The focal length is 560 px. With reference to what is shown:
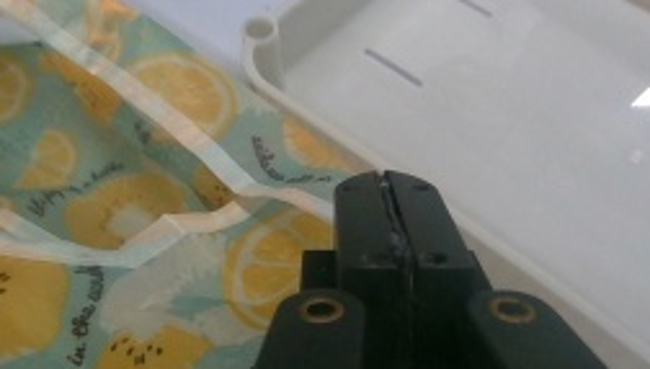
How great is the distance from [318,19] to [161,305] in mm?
159

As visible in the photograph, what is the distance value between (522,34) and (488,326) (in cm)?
25.8

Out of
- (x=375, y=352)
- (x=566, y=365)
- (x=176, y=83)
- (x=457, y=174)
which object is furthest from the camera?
(x=457, y=174)

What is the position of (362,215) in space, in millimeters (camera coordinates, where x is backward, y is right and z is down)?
(-97, 7, 5)

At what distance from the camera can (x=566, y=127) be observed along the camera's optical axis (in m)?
0.26

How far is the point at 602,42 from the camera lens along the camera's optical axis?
289 mm

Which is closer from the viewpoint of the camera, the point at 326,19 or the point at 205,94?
the point at 205,94

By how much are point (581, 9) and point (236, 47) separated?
18.7 cm

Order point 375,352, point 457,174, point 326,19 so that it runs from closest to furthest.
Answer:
point 375,352 → point 457,174 → point 326,19

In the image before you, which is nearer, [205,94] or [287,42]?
[205,94]

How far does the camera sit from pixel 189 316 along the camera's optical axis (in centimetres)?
17.5

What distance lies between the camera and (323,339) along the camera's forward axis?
66mm

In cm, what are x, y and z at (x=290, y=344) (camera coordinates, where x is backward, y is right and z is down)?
(-6.5, -0.4, 1.9)

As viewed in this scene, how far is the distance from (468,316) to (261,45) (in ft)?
0.62

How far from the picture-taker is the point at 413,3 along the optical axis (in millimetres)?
301

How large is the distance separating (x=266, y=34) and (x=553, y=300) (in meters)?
0.16

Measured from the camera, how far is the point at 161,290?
0.578 feet

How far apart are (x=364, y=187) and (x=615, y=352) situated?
0.389 ft

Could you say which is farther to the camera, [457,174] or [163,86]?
[457,174]

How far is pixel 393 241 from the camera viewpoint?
8.9 centimetres

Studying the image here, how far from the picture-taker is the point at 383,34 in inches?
11.39

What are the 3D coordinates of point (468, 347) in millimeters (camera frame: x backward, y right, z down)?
(-68, 18, 20)

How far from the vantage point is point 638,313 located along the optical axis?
8.54 inches
